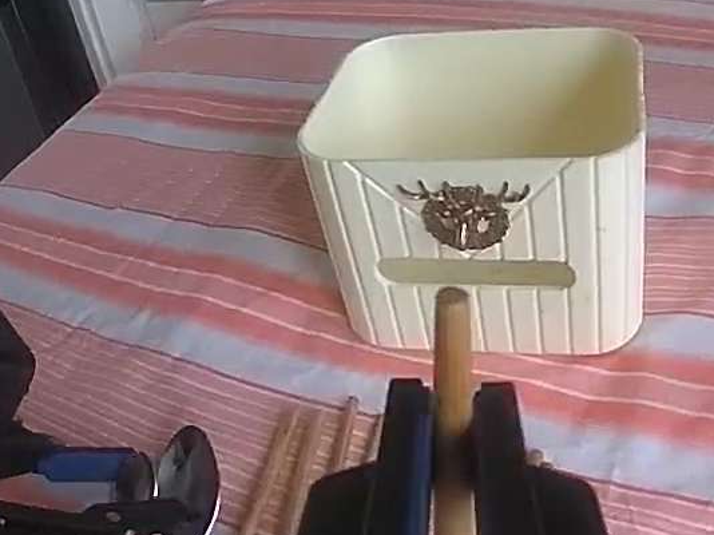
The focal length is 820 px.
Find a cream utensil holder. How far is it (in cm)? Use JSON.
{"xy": [508, 185], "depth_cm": 36.0}
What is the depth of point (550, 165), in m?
0.35
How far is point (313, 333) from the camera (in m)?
0.46
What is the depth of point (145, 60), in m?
0.79
